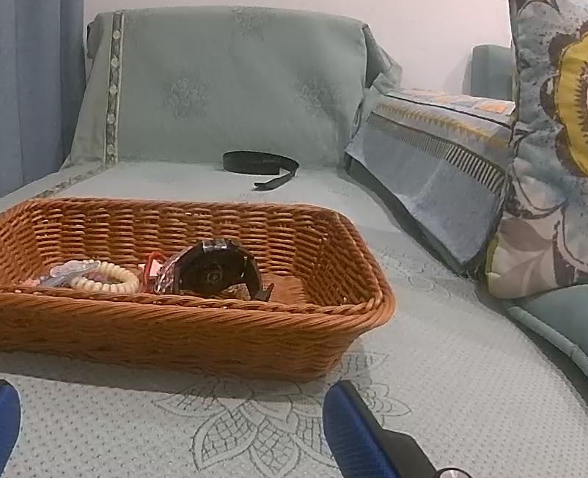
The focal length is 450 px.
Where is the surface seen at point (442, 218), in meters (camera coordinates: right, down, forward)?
(0.206, -0.029, 0.599)

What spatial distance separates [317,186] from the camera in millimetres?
909

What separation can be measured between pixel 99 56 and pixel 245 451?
119.5 centimetres

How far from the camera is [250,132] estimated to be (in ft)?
3.748

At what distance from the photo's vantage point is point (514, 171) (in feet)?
1.357

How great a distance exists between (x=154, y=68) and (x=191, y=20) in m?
0.173

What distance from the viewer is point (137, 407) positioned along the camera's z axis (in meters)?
0.222

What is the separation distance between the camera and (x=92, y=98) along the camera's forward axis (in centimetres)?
109.7

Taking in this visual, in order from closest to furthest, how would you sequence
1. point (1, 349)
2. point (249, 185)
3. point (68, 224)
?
point (1, 349) < point (68, 224) < point (249, 185)

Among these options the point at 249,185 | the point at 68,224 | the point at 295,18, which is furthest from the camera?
the point at 295,18

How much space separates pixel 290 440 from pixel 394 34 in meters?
1.352

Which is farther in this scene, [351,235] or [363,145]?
[363,145]

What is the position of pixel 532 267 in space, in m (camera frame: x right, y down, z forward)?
(0.235, 0.022, 0.396)

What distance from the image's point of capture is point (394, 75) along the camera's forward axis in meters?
1.266

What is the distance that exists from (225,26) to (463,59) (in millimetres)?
775

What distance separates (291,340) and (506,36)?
4.987ft

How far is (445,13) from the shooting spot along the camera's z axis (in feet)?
4.230

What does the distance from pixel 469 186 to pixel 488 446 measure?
0.396m

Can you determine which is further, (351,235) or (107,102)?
(107,102)

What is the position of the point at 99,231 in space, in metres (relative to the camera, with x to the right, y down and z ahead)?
(-0.171, -0.008, 0.374)

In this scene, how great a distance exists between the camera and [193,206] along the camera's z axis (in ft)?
1.254

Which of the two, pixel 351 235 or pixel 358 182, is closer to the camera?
pixel 351 235

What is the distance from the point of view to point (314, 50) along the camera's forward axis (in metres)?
1.151
